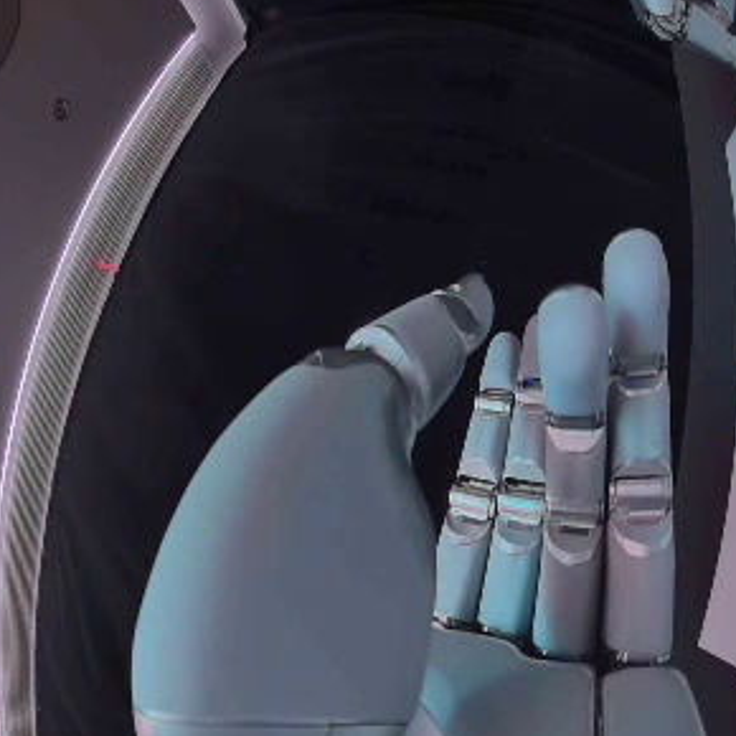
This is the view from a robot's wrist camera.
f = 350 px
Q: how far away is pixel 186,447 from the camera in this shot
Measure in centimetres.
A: 75.7 cm.
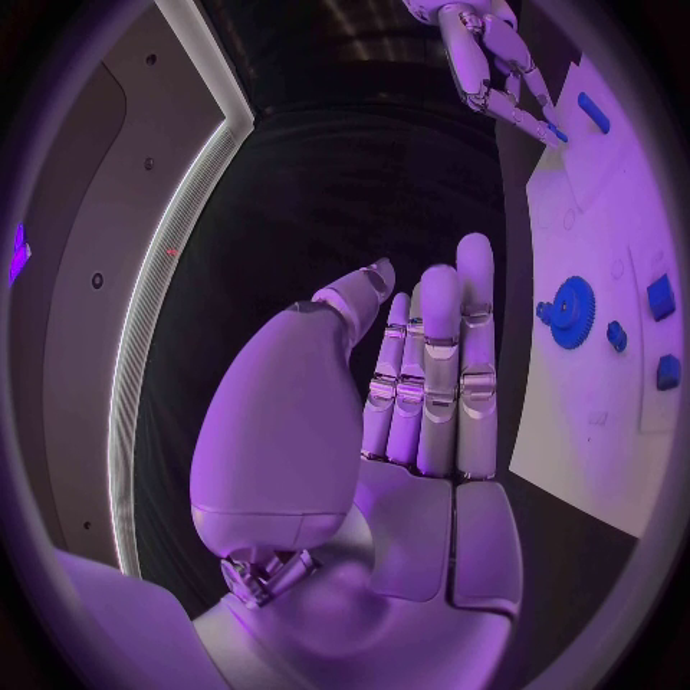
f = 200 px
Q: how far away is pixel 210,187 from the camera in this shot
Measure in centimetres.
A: 92.0 cm.
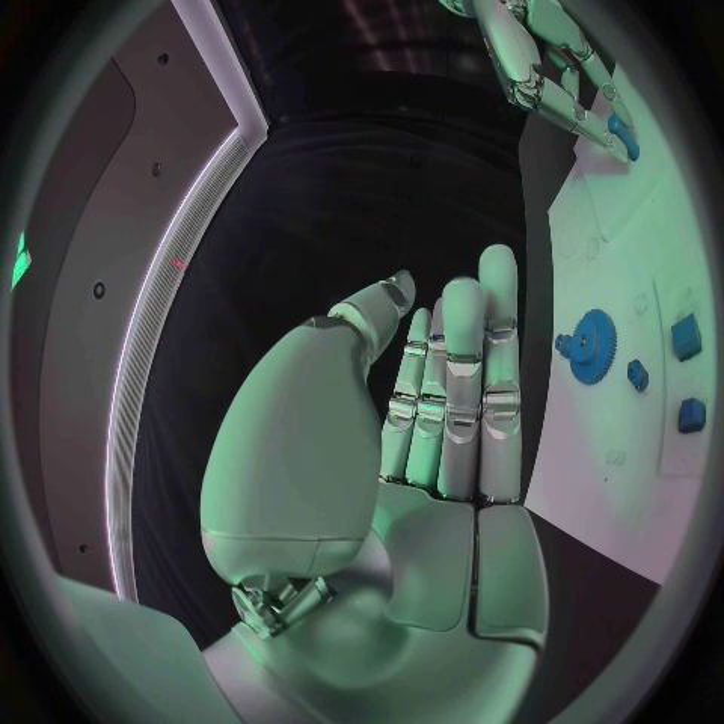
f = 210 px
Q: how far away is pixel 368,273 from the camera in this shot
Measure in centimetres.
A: 65.8 cm.
